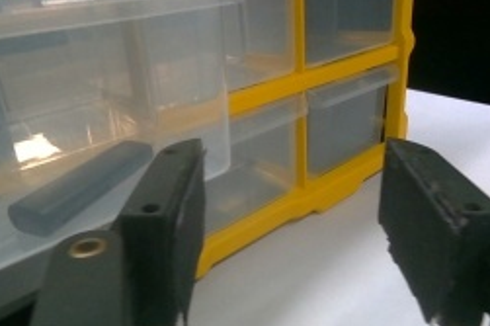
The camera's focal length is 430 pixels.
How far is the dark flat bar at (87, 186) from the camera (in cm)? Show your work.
Real size ≈ 5.0 cm
Opposite edges: (16, 227), (148, 152)
Size in the image = sqrt((148 - 16)^2 + (227 - 152)^2) = 152 px
Depth = focal length * real size / size in the image = 430 * 5.0 / 152 = 14.1 cm
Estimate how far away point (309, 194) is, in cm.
33.6
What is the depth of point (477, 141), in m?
0.460
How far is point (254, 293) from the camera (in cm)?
27.3
